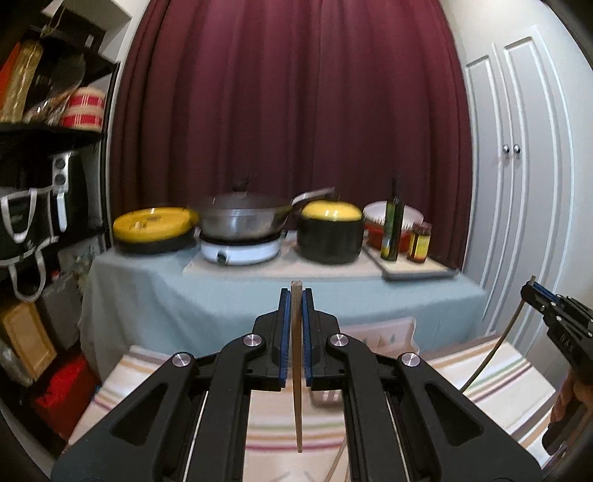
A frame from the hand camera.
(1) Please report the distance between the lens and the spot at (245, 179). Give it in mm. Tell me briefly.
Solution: About 721 mm.
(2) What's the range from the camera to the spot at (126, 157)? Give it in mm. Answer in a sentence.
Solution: It's roughly 801 mm from the lens.
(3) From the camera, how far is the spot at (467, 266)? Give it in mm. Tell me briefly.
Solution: 969 mm, roughly.
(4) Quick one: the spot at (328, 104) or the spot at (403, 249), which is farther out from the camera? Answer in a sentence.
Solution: The spot at (328, 104) lies farther out.
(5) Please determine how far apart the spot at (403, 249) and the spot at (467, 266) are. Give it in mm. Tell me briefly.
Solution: 606 mm
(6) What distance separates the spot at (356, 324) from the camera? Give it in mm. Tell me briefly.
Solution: 533 mm from the camera.
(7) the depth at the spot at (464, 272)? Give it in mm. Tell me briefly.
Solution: Looks like 992 mm.
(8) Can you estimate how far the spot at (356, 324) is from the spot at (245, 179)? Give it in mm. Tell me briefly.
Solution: Somewhere around 553 mm.
